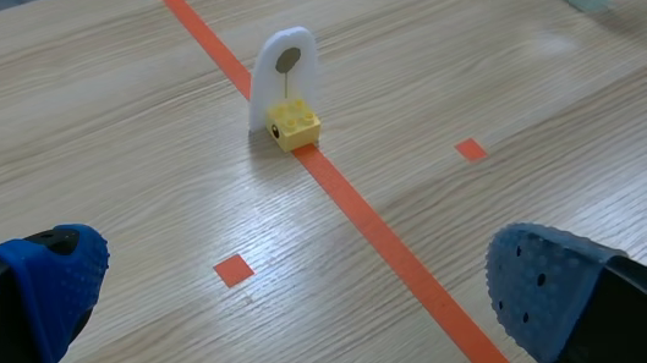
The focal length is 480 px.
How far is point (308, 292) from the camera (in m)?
0.315
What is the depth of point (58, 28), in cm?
47.5
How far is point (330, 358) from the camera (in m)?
0.290
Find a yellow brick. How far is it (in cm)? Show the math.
Location: (292, 121)
Opposite edges: (269, 132), (316, 116)
Size in pixels = √((316 − 269)² + (132 − 116)²) = 50 px
True size ≈ 3.9 cm
Depth = focal length × true size / size in pixels = 480 × 3.9 / 50 = 37.4 cm
